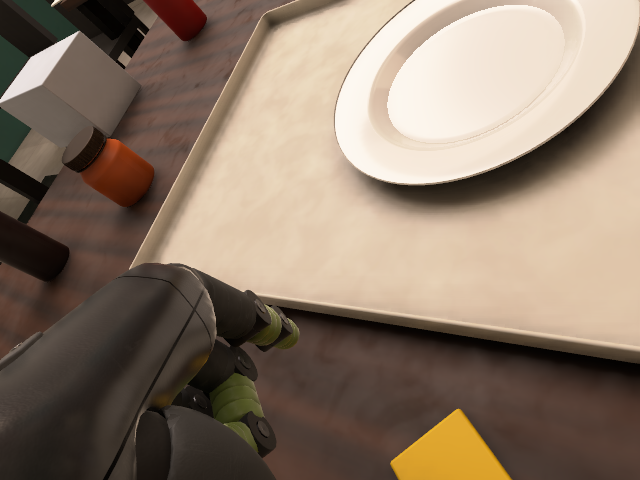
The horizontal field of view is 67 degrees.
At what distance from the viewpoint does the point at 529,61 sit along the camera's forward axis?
351 millimetres

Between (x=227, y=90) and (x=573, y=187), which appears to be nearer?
(x=573, y=187)

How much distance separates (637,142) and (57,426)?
31.6 centimetres

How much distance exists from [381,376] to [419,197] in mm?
131

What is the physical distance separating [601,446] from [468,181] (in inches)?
7.00

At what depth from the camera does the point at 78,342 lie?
0.10 m

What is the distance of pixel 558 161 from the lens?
0.998ft

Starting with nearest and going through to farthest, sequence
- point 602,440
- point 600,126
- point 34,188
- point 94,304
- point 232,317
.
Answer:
point 94,304 → point 232,317 → point 602,440 → point 600,126 → point 34,188

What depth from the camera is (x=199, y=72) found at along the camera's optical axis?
0.71 m

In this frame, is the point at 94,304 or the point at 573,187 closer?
the point at 94,304

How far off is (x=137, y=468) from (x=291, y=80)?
506 mm

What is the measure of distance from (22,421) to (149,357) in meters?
0.03

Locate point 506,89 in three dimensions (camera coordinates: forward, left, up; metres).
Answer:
(0.350, -0.134, 0.108)

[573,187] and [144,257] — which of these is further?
[144,257]

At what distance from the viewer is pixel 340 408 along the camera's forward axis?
30.7 centimetres

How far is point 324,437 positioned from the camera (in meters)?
0.30

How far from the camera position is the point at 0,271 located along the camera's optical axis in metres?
0.76

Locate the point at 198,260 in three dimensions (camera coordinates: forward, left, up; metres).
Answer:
(0.470, 0.117, -0.020)

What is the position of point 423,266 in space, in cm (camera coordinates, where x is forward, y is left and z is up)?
(32.2, -6.8, -1.8)

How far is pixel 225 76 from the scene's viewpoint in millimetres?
653

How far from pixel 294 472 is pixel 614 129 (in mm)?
287

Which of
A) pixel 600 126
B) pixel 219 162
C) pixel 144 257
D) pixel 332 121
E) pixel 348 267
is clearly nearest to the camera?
pixel 600 126

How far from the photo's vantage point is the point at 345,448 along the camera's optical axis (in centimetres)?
29.2
